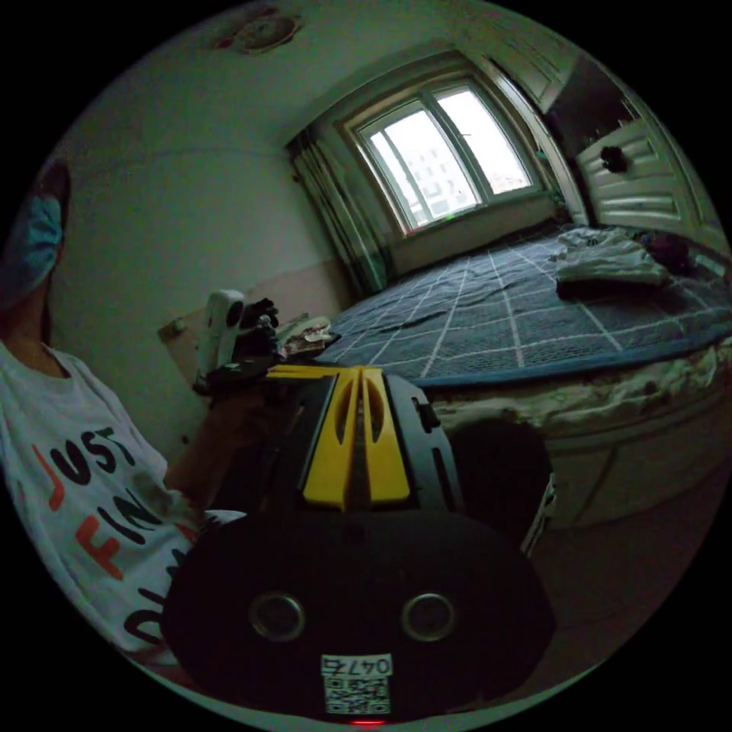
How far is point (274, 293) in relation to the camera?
2.098 meters

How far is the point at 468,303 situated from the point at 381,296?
1.315 m

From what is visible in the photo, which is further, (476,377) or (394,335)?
(394,335)

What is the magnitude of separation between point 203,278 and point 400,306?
1.789 m

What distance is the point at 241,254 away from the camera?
1817mm

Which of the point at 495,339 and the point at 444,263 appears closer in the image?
the point at 495,339

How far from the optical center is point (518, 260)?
4.027 feet

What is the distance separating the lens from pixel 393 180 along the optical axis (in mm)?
2375

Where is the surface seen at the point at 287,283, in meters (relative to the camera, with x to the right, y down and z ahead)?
(-0.884, -0.978, 2.214)

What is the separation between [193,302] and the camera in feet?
4.870

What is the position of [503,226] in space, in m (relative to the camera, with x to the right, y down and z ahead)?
(1.700, -1.762, 1.972)

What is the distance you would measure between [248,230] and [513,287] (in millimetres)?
2517

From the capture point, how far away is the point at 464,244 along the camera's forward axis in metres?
2.301

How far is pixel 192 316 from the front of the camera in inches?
58.31

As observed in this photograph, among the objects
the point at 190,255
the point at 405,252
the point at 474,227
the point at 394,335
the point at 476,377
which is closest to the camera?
the point at 476,377

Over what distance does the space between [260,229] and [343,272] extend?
1.282m

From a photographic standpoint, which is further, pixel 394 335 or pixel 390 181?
pixel 390 181

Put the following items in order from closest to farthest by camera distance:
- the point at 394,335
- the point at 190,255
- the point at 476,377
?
the point at 476,377, the point at 394,335, the point at 190,255

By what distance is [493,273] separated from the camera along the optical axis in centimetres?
121.8

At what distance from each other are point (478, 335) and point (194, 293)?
215.6 centimetres

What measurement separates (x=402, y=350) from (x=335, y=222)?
2637 millimetres

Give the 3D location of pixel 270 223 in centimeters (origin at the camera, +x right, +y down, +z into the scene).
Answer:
(-113.3, -174.8, 205.8)

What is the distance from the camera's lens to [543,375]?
0.398 m
